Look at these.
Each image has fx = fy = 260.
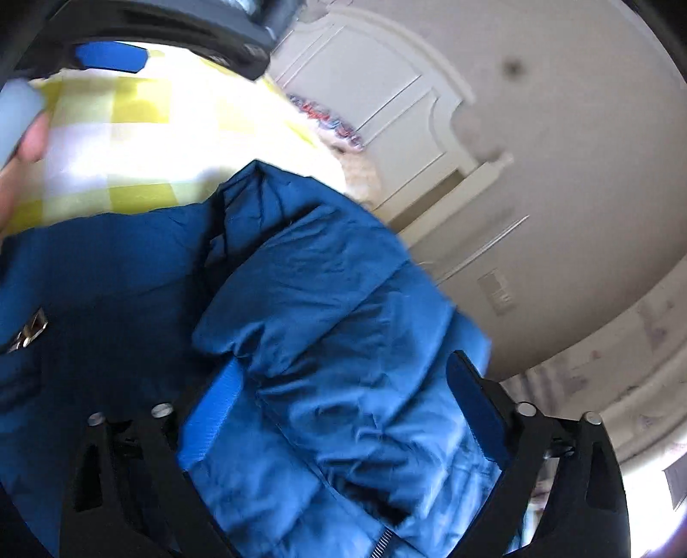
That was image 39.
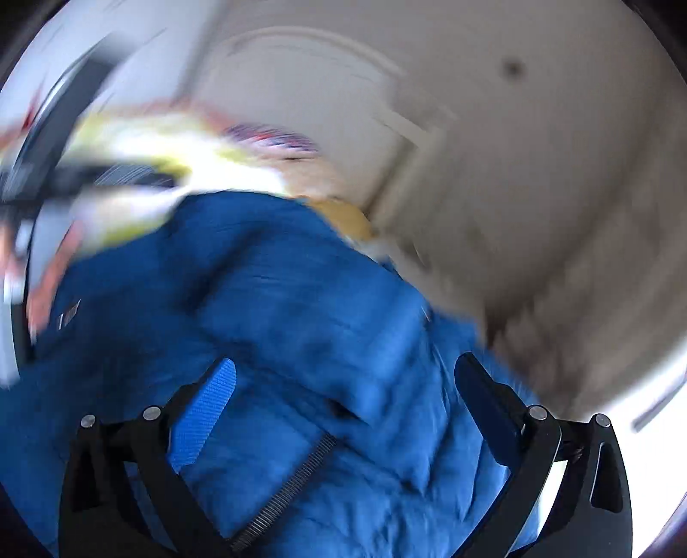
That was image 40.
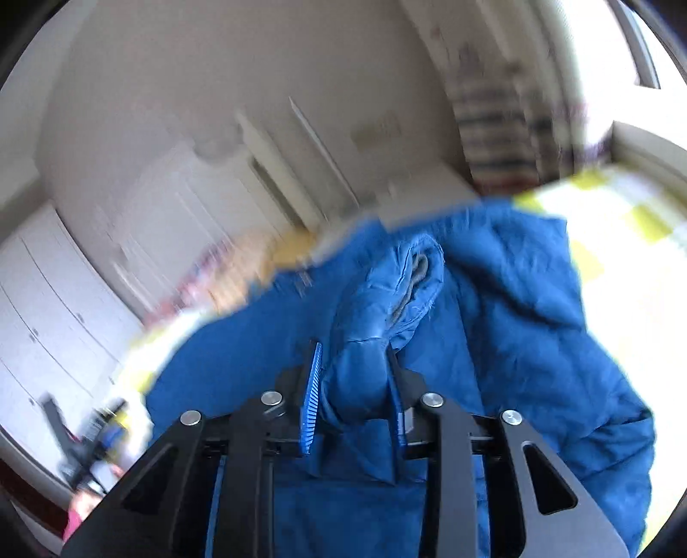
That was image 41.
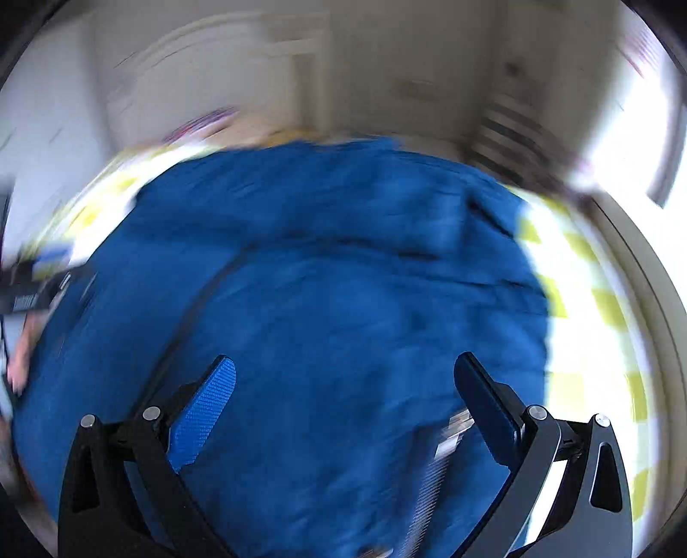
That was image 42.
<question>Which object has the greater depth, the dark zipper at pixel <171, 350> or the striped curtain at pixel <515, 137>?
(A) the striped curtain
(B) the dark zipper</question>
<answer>A</answer>
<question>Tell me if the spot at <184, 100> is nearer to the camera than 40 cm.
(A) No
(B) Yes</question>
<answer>A</answer>
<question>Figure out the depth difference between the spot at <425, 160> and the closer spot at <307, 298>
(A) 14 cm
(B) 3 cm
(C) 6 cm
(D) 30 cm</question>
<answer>A</answer>
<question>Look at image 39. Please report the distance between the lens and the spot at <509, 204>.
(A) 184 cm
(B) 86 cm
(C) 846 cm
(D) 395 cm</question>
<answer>B</answer>
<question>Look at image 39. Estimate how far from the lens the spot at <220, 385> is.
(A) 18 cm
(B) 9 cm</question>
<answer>B</answer>
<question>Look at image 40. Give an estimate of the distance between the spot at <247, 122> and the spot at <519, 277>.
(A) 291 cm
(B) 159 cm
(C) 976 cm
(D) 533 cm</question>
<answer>B</answer>
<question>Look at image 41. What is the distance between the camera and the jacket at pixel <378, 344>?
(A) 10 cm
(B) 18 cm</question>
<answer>A</answer>
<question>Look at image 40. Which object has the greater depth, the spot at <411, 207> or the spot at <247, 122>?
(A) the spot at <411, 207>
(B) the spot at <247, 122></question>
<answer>B</answer>
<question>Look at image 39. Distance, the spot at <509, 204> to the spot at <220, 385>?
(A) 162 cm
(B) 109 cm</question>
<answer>B</answer>
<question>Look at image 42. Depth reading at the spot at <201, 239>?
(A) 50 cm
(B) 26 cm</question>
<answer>B</answer>
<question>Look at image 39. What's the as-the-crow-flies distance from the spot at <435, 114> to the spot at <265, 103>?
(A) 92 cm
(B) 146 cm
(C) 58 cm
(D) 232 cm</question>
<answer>A</answer>
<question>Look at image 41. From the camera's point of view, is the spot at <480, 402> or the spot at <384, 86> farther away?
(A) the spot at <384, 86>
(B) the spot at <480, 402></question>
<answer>A</answer>
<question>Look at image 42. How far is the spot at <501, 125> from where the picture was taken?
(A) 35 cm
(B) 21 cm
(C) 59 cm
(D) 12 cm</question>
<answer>C</answer>
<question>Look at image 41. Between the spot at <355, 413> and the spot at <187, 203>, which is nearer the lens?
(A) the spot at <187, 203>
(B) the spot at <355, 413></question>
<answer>B</answer>
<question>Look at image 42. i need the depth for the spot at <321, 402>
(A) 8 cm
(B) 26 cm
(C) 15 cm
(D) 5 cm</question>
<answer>C</answer>
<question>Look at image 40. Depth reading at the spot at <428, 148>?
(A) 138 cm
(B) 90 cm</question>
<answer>B</answer>
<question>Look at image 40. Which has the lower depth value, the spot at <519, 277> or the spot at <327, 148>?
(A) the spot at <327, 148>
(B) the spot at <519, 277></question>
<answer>B</answer>
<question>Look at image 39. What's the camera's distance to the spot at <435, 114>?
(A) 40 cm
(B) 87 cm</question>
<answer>B</answer>
